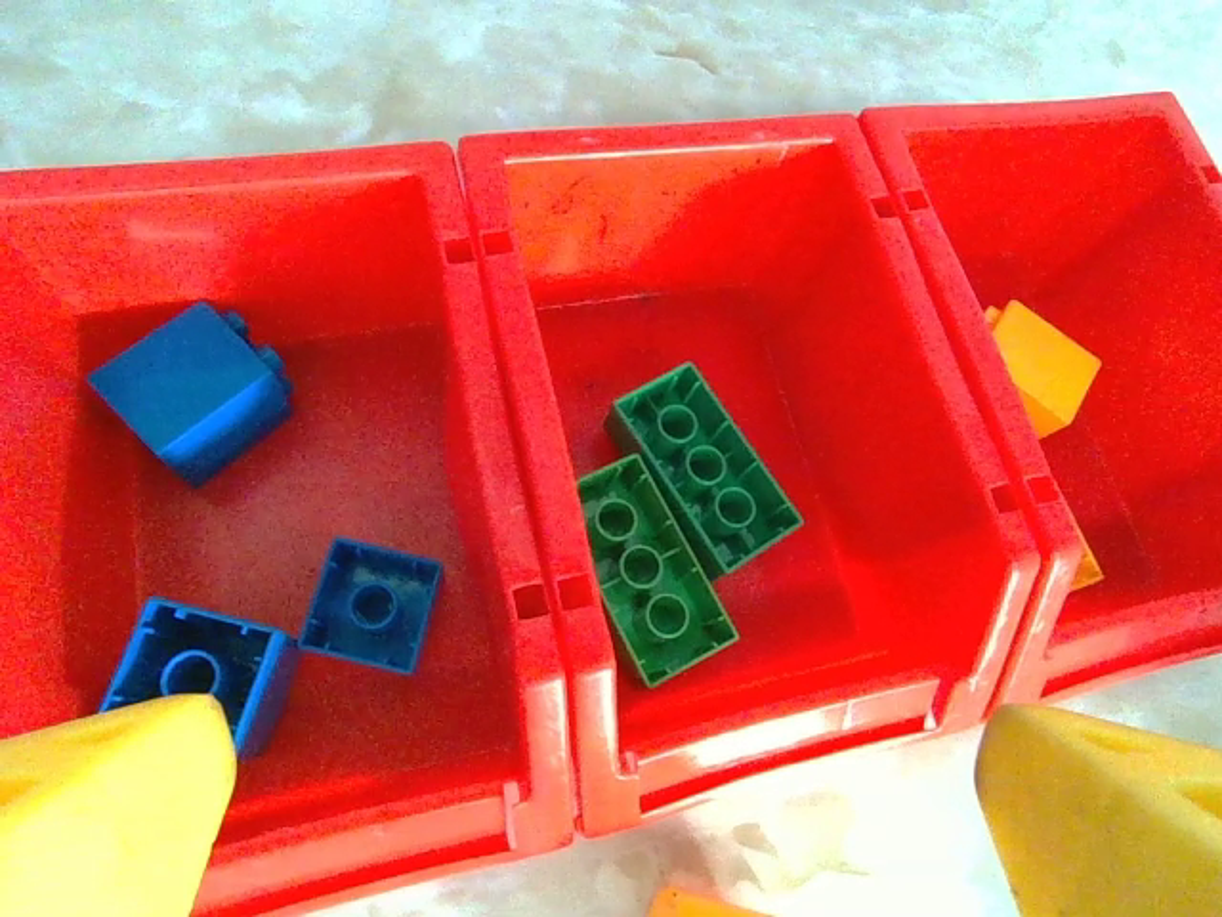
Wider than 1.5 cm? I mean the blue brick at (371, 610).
Yes.
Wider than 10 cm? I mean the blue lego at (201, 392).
No.
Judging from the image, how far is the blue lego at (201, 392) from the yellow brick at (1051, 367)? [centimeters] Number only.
27.3
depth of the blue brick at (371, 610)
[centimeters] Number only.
21.3
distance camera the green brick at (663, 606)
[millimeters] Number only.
225
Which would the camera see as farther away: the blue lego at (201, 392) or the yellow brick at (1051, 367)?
yellow brick
